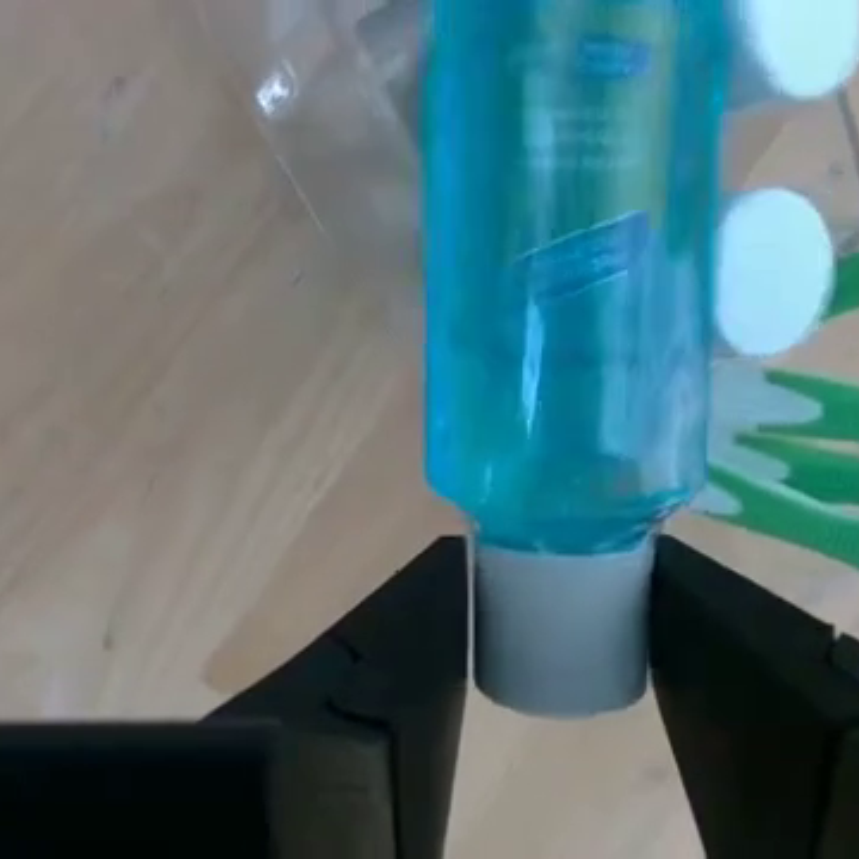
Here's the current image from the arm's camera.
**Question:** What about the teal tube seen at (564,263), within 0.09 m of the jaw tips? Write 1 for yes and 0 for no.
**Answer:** 1

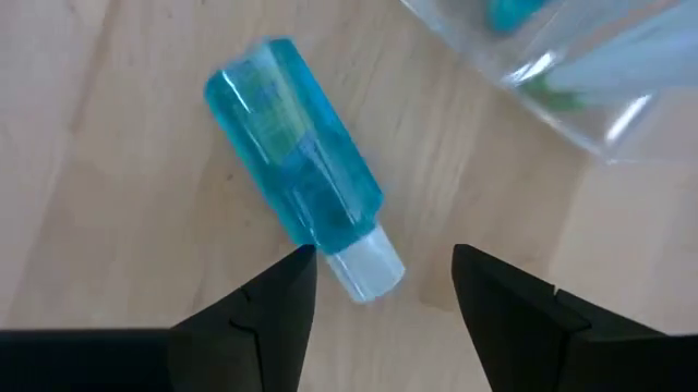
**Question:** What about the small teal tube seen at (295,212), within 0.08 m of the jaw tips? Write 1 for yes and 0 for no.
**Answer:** 1

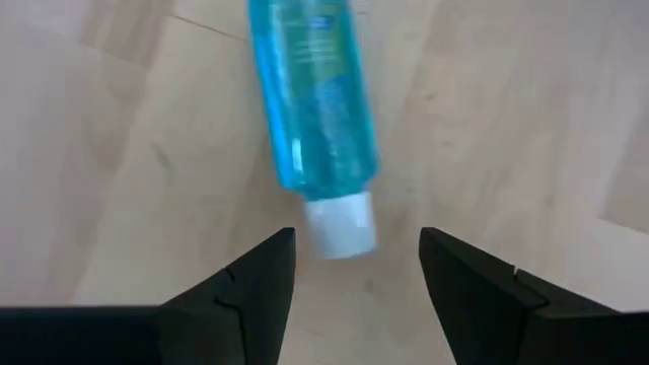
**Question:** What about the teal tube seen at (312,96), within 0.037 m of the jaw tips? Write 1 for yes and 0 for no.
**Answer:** 0

